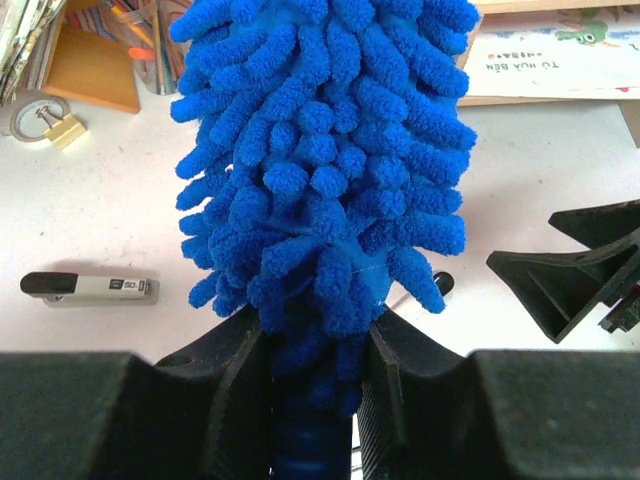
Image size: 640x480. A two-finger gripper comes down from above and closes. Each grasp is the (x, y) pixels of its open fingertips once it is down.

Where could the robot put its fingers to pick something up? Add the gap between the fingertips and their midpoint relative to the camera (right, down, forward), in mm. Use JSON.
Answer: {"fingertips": [[87, 308], [95, 272]], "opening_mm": 48, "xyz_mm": [-290, 64, 495]}

